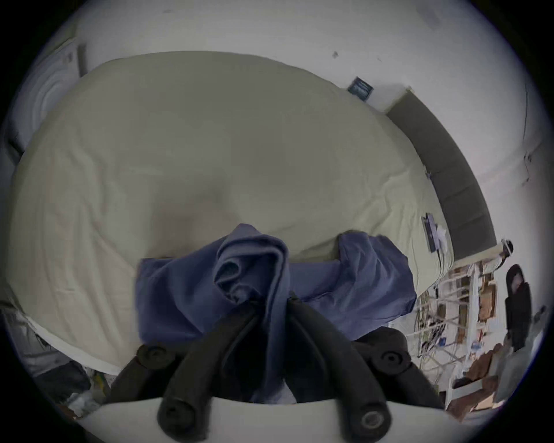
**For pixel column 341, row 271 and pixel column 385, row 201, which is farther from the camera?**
It would be pixel column 385, row 201.

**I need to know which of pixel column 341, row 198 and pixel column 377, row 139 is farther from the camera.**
Pixel column 377, row 139.

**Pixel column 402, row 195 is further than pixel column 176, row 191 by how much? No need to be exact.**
About 244 mm.

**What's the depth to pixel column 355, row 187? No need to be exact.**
The depth is 343 mm.

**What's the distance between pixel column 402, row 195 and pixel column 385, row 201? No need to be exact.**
Around 142 mm, point to point.

